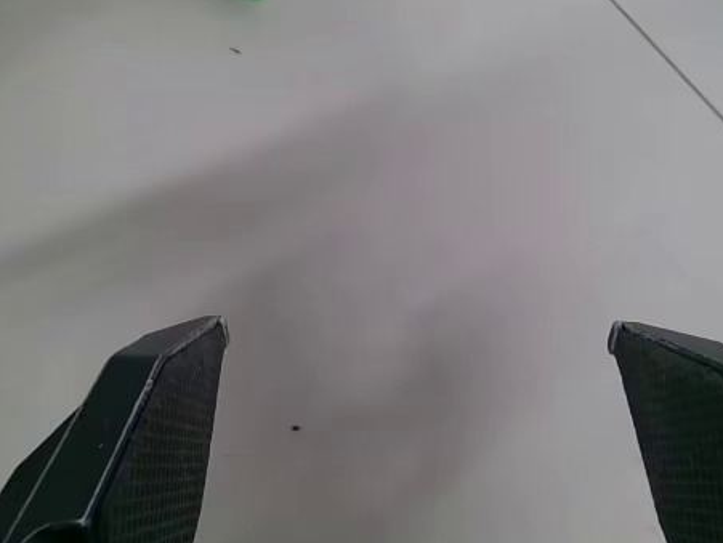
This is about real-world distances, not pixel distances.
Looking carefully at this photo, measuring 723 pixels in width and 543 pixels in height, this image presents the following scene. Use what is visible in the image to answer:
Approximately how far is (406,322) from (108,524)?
0.393ft

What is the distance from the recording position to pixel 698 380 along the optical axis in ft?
0.257

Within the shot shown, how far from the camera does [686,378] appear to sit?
8.1 centimetres

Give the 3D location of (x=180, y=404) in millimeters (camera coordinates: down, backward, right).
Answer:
(17, -77, -23)

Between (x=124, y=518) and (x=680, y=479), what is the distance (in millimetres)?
68

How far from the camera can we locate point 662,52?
26.0 centimetres

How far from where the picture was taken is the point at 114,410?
6.5 centimetres

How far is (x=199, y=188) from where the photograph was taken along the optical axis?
0.189 meters

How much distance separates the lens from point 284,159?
0.649ft

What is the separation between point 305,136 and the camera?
0.203 meters

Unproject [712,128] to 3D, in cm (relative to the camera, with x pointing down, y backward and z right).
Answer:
(-5.4, -24.9, 13.3)

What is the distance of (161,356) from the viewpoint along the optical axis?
0.073 m

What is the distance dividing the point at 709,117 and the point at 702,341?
200 mm

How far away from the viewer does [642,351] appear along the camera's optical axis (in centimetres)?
9.4

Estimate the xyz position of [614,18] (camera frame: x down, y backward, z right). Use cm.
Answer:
(-10.3, -26.7, 10.3)
